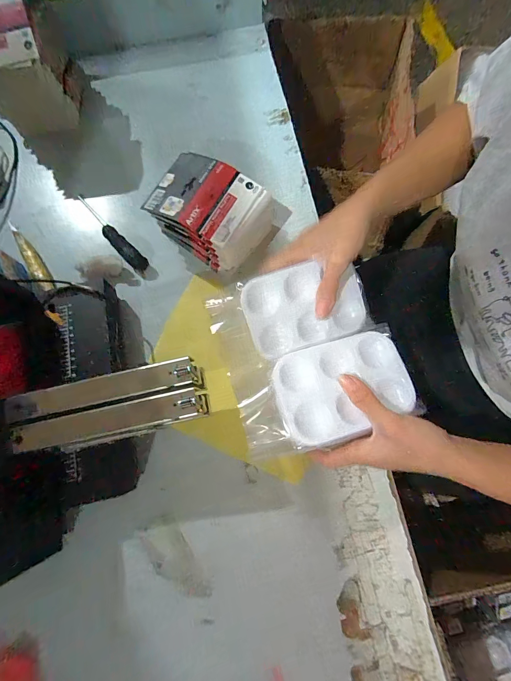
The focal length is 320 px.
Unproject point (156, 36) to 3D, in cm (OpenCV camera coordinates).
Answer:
(-17.5, -53.8, 55.9)

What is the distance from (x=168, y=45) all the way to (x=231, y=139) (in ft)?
0.766

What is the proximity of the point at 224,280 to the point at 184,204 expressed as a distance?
0.109 m

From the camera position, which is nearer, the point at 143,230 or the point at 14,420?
the point at 14,420

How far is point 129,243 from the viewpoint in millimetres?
464

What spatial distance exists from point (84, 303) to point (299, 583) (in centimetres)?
41.6

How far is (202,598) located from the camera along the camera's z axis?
0.343 meters

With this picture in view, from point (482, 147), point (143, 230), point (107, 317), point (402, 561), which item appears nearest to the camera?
point (482, 147)

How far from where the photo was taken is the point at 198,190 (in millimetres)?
395

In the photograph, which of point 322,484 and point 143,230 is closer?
point 322,484

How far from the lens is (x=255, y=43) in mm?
568

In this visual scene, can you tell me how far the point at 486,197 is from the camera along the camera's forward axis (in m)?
0.275

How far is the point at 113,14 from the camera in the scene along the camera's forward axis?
0.522 meters

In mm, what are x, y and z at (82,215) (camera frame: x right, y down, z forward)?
(-258, -187, 473)

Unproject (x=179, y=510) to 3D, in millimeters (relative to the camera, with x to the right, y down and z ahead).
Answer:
(-90, 202, 374)

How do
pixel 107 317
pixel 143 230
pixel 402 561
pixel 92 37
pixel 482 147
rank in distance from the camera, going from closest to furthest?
pixel 482 147, pixel 402 561, pixel 107 317, pixel 143 230, pixel 92 37

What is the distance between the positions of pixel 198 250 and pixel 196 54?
1.325ft

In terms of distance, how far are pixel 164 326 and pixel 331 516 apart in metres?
0.316

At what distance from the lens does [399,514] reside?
361 mm

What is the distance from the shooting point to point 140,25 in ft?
1.775

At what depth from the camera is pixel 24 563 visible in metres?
0.323

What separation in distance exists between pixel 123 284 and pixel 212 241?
152mm

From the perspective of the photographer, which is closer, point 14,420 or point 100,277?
point 14,420
